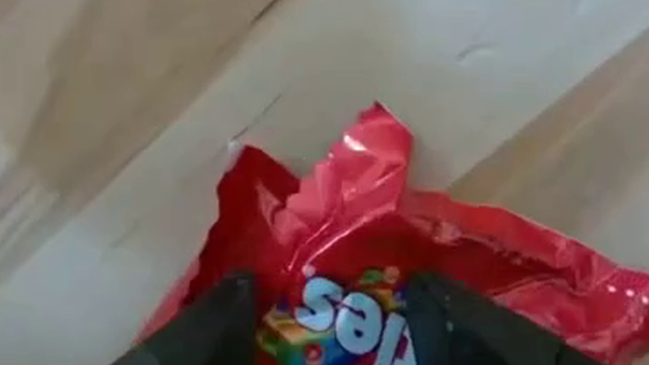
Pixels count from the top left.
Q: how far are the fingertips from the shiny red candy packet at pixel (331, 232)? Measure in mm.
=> My estimate: 18 millimeters.
